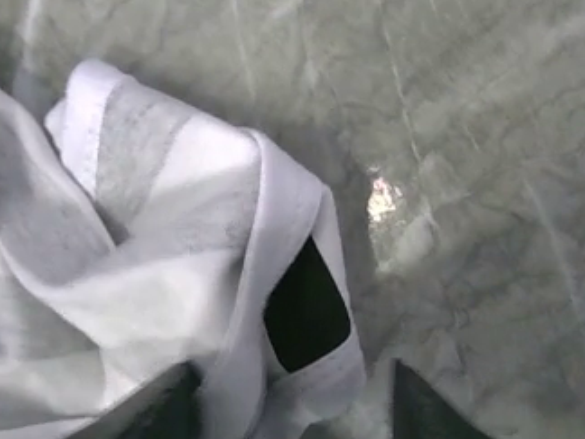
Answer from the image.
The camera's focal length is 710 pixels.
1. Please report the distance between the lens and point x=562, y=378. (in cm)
14.2 centimeters
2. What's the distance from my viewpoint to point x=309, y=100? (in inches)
6.2 inches
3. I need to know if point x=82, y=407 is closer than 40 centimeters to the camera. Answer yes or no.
Yes
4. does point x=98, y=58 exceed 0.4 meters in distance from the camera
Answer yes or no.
No
